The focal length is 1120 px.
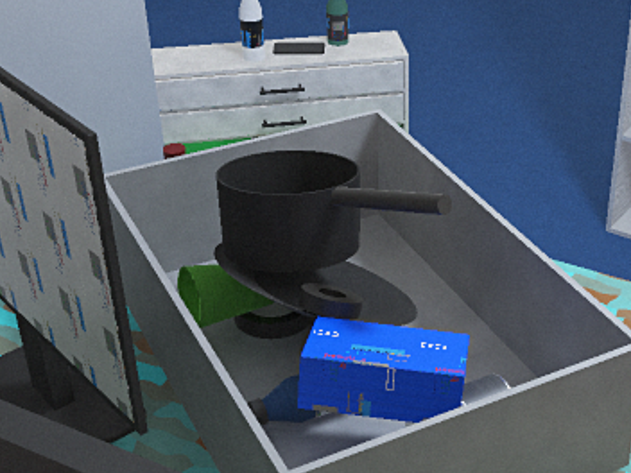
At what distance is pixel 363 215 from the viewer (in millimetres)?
1649

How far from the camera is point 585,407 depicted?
112.1cm

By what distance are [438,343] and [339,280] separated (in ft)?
0.912

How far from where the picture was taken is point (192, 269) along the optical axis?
4.521 feet

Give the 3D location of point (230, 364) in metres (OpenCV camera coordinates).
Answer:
(-0.102, 0.157, 1.384)

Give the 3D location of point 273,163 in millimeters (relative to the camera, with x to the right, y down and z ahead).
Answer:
(-51, -91, 1418)

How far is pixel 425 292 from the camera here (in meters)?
1.488

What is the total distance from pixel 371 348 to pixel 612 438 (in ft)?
0.900

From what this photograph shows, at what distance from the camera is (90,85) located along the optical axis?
5.498 ft

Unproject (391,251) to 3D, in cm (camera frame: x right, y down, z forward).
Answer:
(10.8, 2.2, 157.4)

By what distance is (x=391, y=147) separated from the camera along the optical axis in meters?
1.554

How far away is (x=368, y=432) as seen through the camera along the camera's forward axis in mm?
1269

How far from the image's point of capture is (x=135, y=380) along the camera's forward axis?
3.457 feet

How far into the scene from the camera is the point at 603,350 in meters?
1.179
